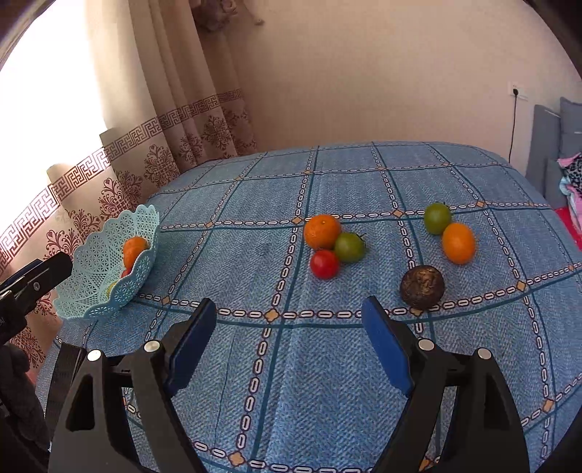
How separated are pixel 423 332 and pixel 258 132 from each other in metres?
1.147

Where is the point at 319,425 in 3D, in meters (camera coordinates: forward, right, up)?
(0.112, 0.021, -0.125)

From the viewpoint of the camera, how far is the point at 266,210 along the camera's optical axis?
307 mm

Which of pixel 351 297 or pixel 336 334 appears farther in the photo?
pixel 351 297

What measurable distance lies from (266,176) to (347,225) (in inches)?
7.62

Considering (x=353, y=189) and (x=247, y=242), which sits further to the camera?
(x=353, y=189)

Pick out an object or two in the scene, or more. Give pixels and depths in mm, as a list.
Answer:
- orange fruit [458, 242]: 166 mm
- green tomato [437, 217]: 196 mm
- dark brown round fruit [422, 287]: 152 mm

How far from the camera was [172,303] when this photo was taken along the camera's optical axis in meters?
0.213

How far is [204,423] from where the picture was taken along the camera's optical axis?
120 mm

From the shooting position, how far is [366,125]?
0.929 metres

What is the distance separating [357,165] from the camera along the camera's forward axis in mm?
364

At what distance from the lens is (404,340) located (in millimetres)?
72

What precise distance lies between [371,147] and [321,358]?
421 mm

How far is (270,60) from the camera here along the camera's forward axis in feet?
2.620

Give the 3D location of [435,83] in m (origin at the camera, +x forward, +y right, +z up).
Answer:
(0.685, 0.689, 0.734)

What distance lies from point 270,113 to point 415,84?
729 mm

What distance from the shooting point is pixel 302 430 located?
111 mm

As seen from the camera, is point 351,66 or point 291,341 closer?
point 291,341
